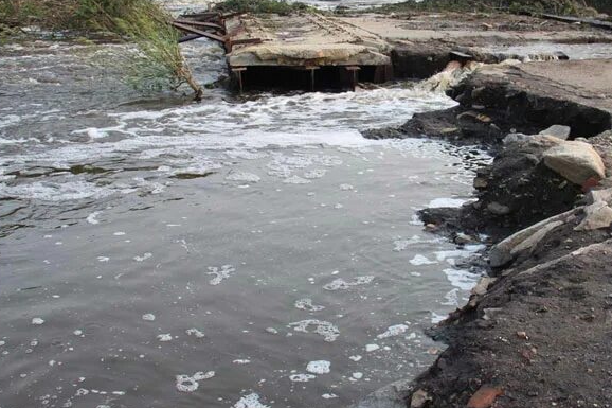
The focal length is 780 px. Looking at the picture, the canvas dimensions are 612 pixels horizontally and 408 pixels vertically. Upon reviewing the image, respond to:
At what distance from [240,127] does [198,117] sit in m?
0.95

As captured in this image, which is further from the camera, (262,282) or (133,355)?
(262,282)

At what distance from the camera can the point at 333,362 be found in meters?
4.47

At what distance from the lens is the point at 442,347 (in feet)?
15.1

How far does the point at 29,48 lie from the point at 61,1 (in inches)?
50.4

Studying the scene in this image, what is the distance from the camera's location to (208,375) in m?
4.38

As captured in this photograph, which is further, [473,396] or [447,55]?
[447,55]

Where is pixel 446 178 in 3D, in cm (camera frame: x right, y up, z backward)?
(146, 26, -802)

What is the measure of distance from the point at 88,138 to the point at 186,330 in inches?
224

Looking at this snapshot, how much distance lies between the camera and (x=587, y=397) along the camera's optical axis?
3.16m

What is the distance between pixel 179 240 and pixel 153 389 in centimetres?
228

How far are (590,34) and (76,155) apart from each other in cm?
1270

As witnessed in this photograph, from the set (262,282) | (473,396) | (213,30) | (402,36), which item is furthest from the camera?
(213,30)

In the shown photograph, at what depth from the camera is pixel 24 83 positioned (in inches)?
540

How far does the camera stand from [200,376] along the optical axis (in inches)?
172

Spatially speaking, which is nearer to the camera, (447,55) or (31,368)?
(31,368)

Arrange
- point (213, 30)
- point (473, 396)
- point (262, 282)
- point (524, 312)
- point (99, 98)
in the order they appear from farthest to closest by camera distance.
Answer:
point (213, 30) > point (99, 98) > point (262, 282) > point (524, 312) > point (473, 396)

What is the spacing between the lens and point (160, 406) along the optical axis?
4099mm

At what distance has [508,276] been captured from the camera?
15.9 ft

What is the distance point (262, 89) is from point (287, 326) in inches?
360

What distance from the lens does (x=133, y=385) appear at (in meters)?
4.31

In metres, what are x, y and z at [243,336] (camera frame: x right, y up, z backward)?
(-0.38, -0.81, -4.82)

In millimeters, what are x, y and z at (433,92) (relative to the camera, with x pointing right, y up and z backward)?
(2083, 1816, -12555)
